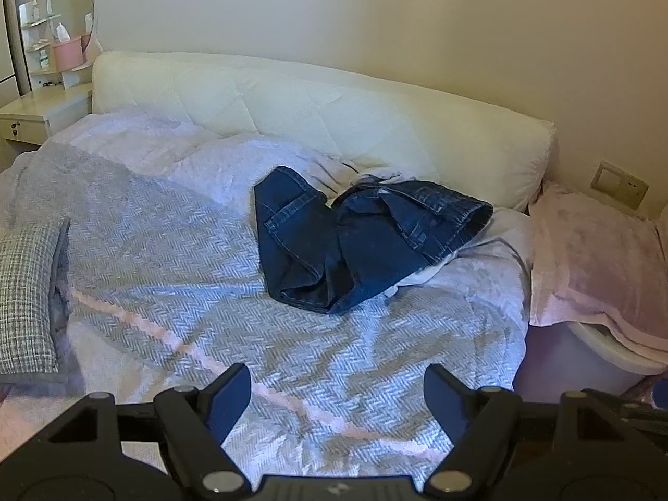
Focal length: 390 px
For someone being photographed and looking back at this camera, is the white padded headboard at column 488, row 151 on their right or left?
left
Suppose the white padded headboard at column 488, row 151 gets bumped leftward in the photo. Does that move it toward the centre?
yes
